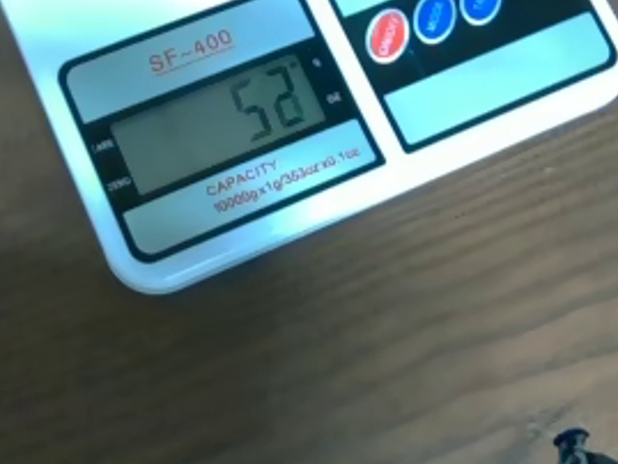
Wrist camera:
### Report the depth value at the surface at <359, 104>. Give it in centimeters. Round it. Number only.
20

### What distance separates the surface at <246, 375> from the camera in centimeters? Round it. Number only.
19

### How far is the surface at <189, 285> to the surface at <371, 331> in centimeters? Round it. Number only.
5

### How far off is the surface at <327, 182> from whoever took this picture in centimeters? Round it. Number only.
19

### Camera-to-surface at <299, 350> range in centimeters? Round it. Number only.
19

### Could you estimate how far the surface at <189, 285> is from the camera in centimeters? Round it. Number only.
19

